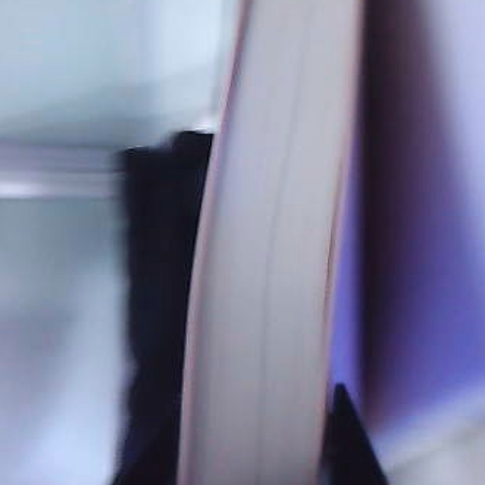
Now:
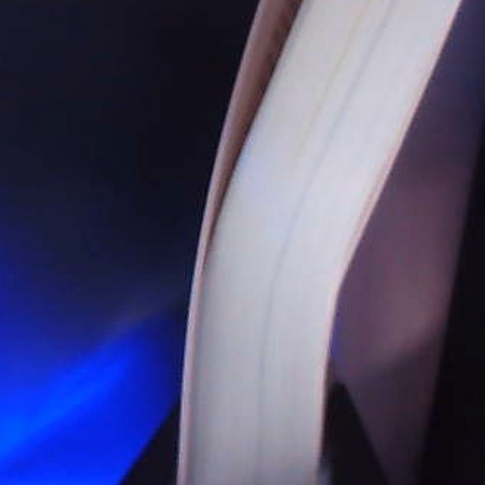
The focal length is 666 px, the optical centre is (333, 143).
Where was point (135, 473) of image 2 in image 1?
on the gripper
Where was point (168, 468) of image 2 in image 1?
on the gripper
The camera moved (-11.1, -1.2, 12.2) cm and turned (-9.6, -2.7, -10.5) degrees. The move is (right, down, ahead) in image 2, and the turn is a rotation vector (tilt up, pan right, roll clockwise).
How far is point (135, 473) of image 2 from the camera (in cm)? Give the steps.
In image 1: it moves with the camera, so can't triangulate
Depth by eye ≈ 7.9 cm
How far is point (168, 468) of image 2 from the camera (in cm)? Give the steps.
In image 1: it moves with the camera, so can't triangulate
Depth by eye ≈ 8.0 cm
